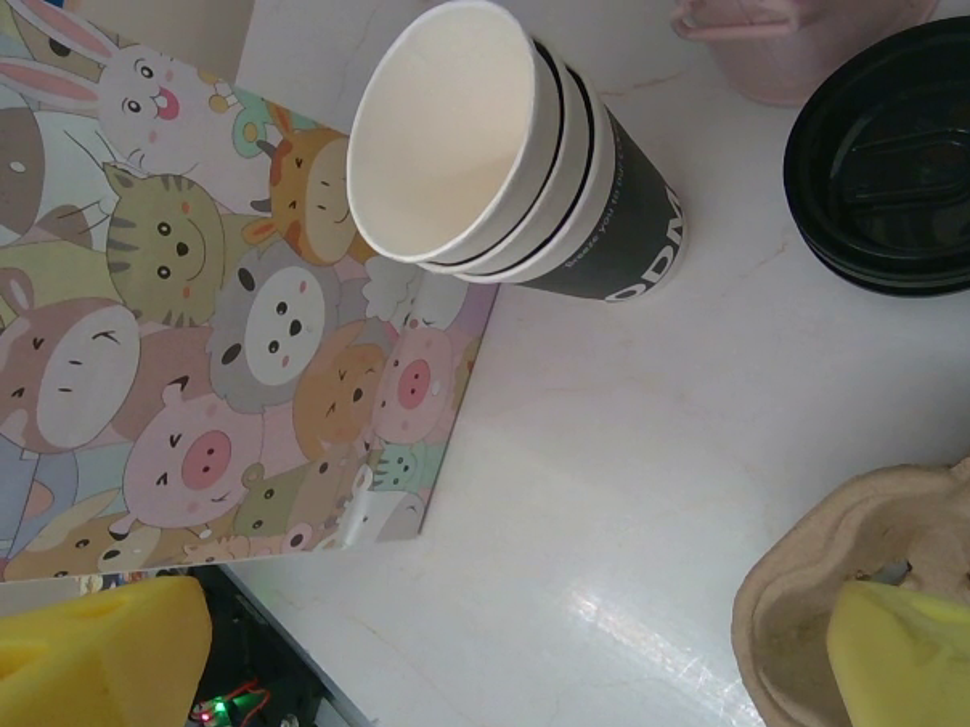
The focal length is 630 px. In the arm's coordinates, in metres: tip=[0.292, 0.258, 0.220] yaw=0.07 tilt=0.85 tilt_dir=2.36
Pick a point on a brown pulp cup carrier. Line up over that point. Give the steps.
Brown pulp cup carrier: pixel (951, 522)
Spot straight below the gripper: (783, 532)
Gap right in the image ≈ 0.046 m
Gap up in the image ≈ 0.005 m
Image right, in the arm's axes = (cos(yaw), sin(yaw)) = (cos(0.07), sin(0.07)) = (0.998, 0.070)
Image up, in the arm's axes = (-sin(yaw), cos(yaw)) = (-0.070, 0.998)
Move = gap right × image right + gap up × image up = 0.046 × (0.998, 0.070) + 0.005 × (-0.070, 0.998) = (0.046, 0.008) m
New position = tip + move = (0.292, 0.258) + (0.046, 0.008) = (0.338, 0.266) m
Length of the move = √(0.046² + 0.008²) = 0.047 m
Lined up already (within 0.02 m)? 0.047 ≥ 0.02, so no
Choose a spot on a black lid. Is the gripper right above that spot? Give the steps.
Black lid: pixel (908, 148)
Spot straight below the gripper: (783, 532)
Gap right in the image ≈ 0.043 m
Gap up in the image ≈ 0.136 m
Image right, in the arm's axes = (cos(yaw), sin(yaw)) = (cos(0.07), sin(0.07)) = (0.998, 0.070)
Image up, in the arm's axes = (-sin(yaw), cos(yaw)) = (-0.070, 0.998)
Move = gap right × image right + gap up × image up = 0.043 × (0.998, 0.070) + 0.136 × (-0.070, 0.998) = (0.033, 0.139) m
New position = tip + move = (0.292, 0.258) + (0.033, 0.139) = (0.325, 0.397) m
Length of the move = √(0.033² + 0.139²) = 0.143 m
Lined up (within 0.02 m)? 0.143 ≥ 0.02, so no
